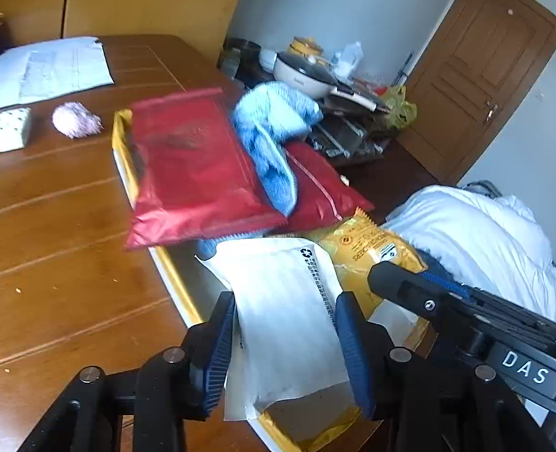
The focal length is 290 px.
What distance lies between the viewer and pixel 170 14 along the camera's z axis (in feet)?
1.743

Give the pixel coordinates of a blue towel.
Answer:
(274, 135)

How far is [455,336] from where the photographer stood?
0.100 m

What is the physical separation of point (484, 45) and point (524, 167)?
3.710 feet

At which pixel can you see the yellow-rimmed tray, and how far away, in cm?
(123,159), 19.9 cm

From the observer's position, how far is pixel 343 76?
60.95 inches

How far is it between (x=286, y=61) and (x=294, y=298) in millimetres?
1164

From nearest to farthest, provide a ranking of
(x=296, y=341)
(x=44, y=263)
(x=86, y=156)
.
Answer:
(x=296, y=341) → (x=44, y=263) → (x=86, y=156)

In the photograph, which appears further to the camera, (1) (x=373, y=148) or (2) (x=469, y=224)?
(1) (x=373, y=148)

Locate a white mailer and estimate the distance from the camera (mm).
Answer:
(286,316), 112 mm

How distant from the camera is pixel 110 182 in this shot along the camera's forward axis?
238mm

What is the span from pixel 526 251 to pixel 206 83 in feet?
3.801

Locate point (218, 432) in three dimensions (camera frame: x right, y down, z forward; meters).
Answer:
(-0.038, 0.129, 0.149)

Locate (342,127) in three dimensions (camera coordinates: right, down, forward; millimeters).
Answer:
(414, -633, 1792)

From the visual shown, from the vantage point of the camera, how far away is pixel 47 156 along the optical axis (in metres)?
0.224

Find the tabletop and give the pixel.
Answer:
(30, 255)

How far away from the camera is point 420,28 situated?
1.890 m

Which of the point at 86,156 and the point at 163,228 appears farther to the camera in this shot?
the point at 86,156

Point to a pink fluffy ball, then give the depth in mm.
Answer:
[75, 119], 233 mm

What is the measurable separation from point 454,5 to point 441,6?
15.0cm

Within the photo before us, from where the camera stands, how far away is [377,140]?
6.417ft

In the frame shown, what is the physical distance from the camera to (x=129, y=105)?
0.325m
